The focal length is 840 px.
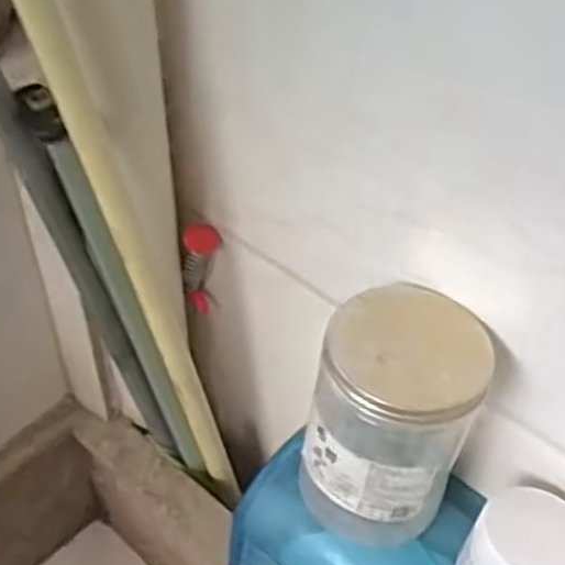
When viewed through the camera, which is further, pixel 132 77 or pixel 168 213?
pixel 168 213

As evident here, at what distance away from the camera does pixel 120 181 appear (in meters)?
0.528

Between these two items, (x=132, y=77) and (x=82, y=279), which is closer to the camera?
(x=132, y=77)

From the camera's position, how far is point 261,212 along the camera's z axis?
0.593m

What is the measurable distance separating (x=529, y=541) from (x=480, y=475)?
9.0 centimetres

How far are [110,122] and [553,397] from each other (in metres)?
0.308

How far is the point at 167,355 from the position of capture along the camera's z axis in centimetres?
62.6

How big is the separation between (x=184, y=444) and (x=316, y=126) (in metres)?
0.319

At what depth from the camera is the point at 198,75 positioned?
55.9cm

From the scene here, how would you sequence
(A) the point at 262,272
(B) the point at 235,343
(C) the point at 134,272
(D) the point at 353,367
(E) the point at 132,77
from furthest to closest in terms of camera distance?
(B) the point at 235,343, (A) the point at 262,272, (C) the point at 134,272, (E) the point at 132,77, (D) the point at 353,367

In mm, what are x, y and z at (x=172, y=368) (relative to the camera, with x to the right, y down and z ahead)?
(-84, 66, 637)

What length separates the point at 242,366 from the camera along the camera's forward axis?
2.421 feet

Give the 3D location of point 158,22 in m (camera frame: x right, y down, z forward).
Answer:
(-0.079, -0.164, 0.543)

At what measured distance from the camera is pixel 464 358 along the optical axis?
18.46 inches

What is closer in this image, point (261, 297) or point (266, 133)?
point (266, 133)

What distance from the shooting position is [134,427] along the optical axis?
727mm

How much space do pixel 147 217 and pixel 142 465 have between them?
0.263 metres

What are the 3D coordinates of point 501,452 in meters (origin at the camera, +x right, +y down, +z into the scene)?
(0.145, 0.113, 0.556)

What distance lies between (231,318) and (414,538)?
24.5 cm

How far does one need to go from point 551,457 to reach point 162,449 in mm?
339

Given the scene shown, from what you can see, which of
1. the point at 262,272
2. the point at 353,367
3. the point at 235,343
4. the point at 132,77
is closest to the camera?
the point at 353,367

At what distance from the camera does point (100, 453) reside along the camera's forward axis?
2.398 ft

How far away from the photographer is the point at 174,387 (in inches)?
25.60
